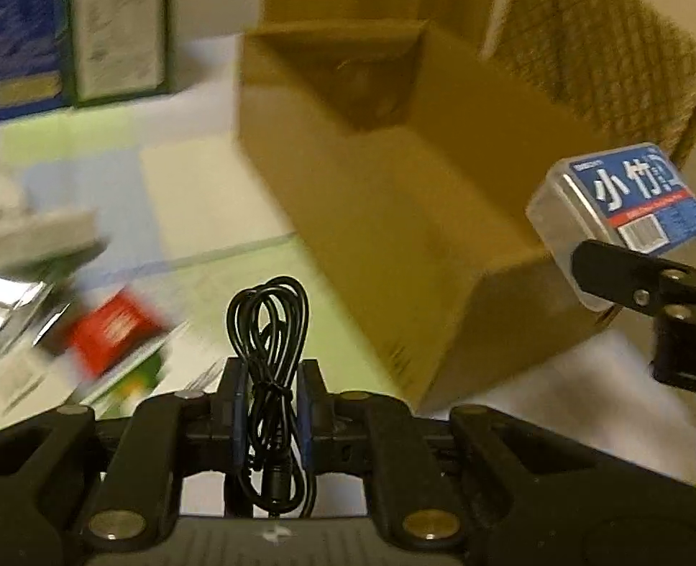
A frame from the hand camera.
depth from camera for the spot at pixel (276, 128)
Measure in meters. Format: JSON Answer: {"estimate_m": 0.410}
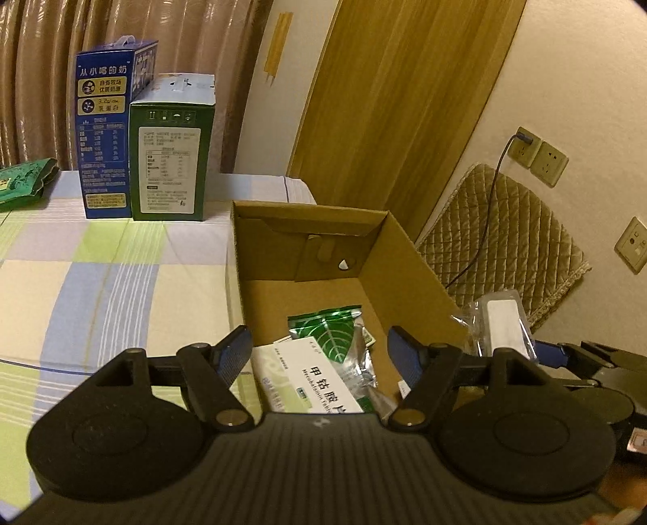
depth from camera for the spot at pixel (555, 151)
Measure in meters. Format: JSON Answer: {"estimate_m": 0.521}
